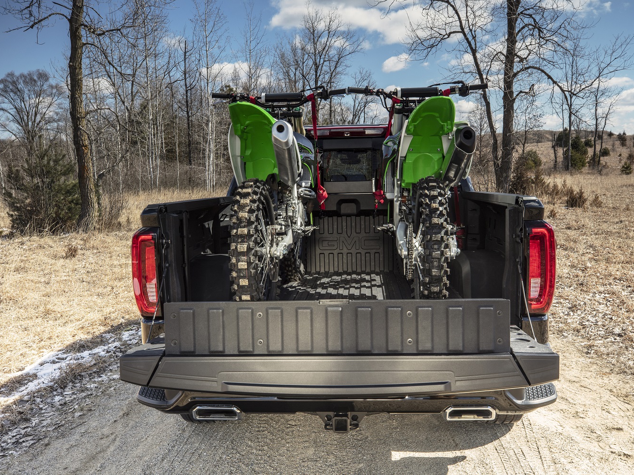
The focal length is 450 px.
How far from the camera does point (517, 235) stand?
7.57 feet

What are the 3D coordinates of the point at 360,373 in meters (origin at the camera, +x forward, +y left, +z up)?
(1.89, -0.18, -0.58)

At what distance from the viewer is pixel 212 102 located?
2222cm

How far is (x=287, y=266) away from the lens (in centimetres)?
408

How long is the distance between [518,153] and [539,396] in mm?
16819

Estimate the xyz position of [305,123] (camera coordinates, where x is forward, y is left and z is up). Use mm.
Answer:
(18210, 473, 4660)

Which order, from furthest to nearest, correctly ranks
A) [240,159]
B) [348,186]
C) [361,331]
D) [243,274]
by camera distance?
[348,186], [240,159], [243,274], [361,331]

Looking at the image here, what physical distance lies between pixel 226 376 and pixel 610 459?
7.09ft

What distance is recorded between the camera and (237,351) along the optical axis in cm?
201

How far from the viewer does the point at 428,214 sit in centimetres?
271

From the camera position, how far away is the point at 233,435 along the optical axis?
2.82 metres

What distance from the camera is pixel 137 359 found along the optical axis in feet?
6.64

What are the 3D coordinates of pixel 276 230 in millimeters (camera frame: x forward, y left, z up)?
(3043, 277, 49)

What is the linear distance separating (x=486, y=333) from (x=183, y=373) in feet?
4.40

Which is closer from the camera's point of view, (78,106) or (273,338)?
(273,338)

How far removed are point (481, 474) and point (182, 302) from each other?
5.87 ft

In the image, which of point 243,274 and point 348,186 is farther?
point 348,186

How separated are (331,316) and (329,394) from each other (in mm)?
328

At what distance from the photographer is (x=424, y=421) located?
9.57ft

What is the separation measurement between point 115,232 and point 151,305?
9.77m

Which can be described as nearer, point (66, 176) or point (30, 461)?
point (30, 461)

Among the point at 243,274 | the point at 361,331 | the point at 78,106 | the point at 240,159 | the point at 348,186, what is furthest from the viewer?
the point at 78,106

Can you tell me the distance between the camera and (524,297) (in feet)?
7.62
